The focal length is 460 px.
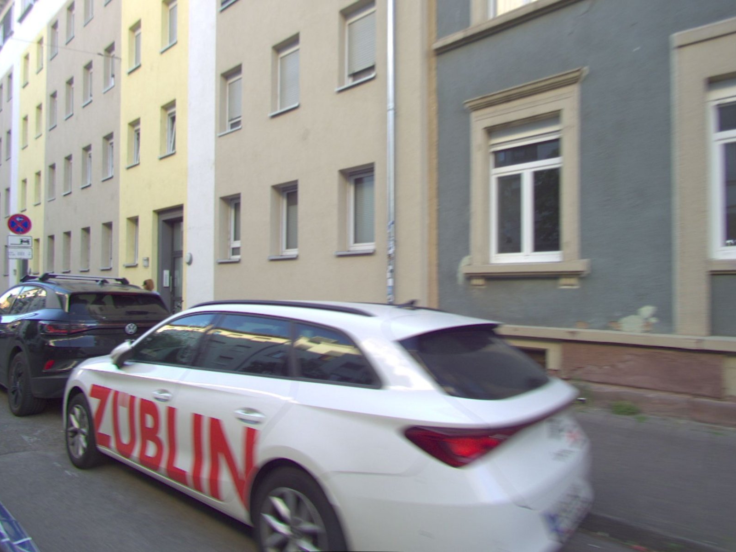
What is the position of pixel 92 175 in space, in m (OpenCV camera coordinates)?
(-9.14, -3.23, 14.81)

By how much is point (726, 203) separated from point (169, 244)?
1157 cm

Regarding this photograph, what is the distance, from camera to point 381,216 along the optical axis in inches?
306

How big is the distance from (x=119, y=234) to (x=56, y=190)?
6158 mm

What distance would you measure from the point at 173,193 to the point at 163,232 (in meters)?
1.27

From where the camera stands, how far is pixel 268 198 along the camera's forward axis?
8.96 m

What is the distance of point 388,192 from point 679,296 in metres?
3.94

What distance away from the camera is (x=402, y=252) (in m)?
6.97

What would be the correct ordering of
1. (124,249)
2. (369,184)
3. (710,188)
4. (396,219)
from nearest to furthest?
(710,188) → (396,219) → (369,184) → (124,249)

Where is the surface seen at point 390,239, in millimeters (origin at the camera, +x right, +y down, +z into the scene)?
(344, -539, 7089)

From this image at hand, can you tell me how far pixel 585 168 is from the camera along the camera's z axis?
556 cm

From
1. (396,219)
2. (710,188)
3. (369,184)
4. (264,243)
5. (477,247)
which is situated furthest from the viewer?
(264,243)

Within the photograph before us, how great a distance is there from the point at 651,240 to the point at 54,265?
64.3ft

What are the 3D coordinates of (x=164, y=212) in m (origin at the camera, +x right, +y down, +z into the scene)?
(-5.43, -1.63, 11.97)

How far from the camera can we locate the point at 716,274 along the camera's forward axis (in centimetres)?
479

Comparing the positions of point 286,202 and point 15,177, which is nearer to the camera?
point 286,202

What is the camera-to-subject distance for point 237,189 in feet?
31.7

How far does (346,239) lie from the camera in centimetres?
789

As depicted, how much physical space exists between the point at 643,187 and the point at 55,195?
65.9 feet

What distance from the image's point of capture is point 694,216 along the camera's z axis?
488 cm

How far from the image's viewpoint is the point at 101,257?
46.5 ft

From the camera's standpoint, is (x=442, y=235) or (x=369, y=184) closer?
(x=442, y=235)

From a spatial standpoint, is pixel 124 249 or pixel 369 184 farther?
pixel 124 249
